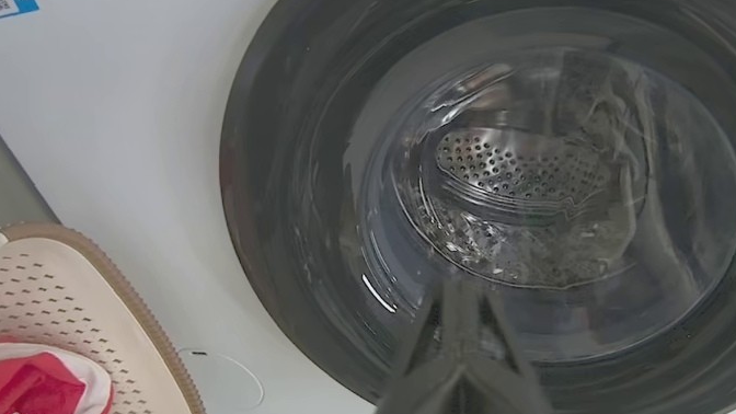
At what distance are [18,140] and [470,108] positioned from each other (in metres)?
0.375

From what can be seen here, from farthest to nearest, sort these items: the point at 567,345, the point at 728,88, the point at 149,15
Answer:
1. the point at 567,345
2. the point at 149,15
3. the point at 728,88

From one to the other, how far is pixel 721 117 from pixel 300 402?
50.5cm

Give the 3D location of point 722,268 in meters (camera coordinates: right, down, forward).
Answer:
(0.292, 0.052, 0.399)

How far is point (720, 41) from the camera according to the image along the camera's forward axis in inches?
12.44

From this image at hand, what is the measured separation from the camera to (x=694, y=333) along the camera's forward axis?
0.427 m

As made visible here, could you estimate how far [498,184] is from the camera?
462 mm

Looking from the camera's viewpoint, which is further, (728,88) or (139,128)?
(139,128)

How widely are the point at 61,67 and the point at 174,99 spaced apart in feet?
0.289

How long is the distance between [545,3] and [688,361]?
1.097 ft

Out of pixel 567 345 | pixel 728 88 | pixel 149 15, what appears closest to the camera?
pixel 728 88

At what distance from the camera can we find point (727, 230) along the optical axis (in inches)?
15.22

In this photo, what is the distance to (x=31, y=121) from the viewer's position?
47.8cm

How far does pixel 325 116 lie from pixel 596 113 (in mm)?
207

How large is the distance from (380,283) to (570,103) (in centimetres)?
22.2

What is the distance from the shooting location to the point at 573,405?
1.573ft

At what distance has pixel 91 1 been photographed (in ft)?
1.350

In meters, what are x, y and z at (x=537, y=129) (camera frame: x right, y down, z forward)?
(0.138, -0.064, 0.425)

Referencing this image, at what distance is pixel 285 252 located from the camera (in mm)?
456

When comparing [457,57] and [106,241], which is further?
[106,241]

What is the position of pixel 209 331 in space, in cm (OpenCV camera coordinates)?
(-15.8, 12.7, 57.8)

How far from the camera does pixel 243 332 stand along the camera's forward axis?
56.8 centimetres
